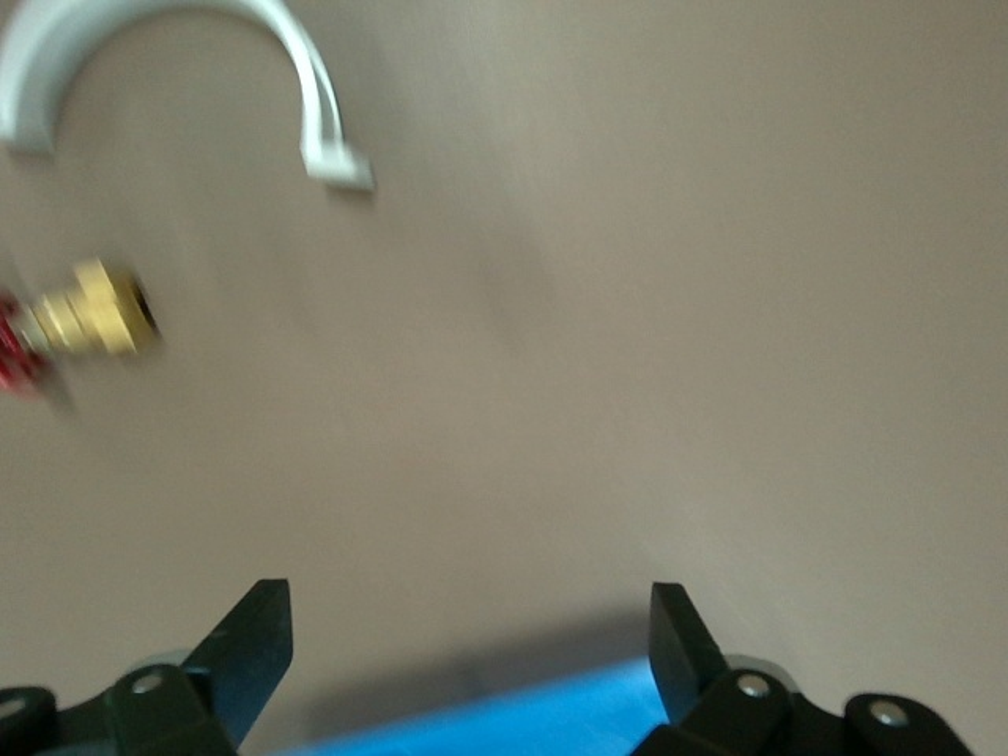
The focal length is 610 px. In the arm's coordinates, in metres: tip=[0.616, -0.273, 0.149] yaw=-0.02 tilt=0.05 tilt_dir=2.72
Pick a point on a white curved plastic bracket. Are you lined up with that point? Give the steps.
White curved plastic bracket: at (51, 38)
Spot straight below the gripper: (502, 485)
Gap right in the image: about -0.217 m
Gap up in the image: about 0.225 m
Image right, in the arm's axes = (cos(yaw), sin(yaw)) = (cos(-0.02), sin(-0.02)) = (1.000, -0.020)
Image up, in the arm's axes = (-sin(yaw), cos(yaw)) = (0.020, 1.000)
Move = gap right * image right + gap up * image up = -0.217 * (1.000, -0.020) + 0.225 * (0.020, 1.000) = (-0.212, 0.229) m
New position = tip + move = (0.616, -0.273) + (-0.212, 0.229) = (0.404, -0.044) m
Distance to move = sqrt((-0.212)^2 + 0.229^2) = 0.312 m
Lined up (within 0.02 m)? 0.312 >= 0.02, so no
